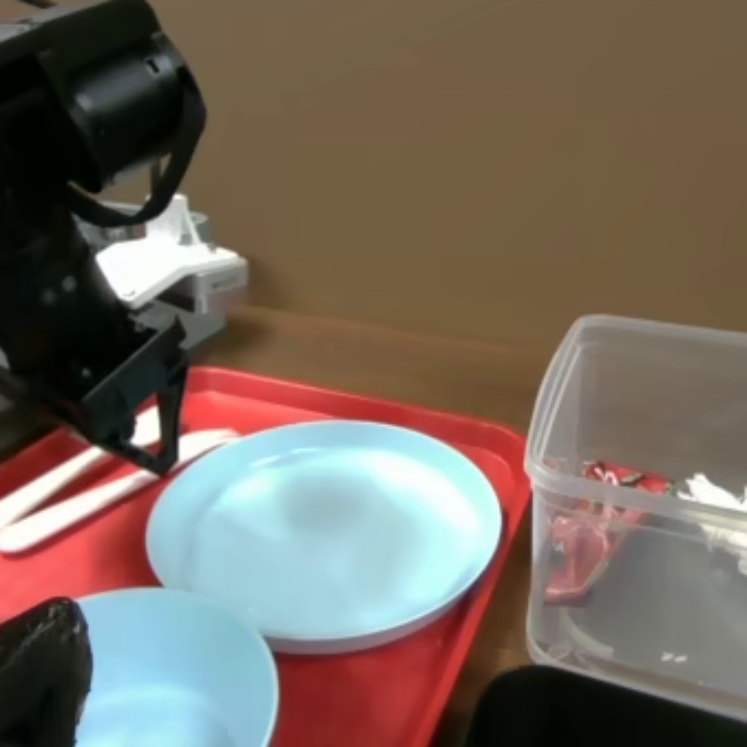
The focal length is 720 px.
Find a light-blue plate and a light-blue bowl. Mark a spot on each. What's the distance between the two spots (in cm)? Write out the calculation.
Light-blue plate: at (330, 524), depth ≈ 39.9 cm
Light-blue bowl: at (182, 703), depth ≈ 28.4 cm
Gap across the image ≈ 6.3 cm
Depth gap = 39.9 − 28.4 = 11.5 cm
Total distance = √(gap across the image² + depth gap²) = √(6.3² + 11.5²) = 13.1 cm
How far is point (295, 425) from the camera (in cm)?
45.8
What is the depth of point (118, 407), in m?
0.321
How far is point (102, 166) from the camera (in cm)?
27.9
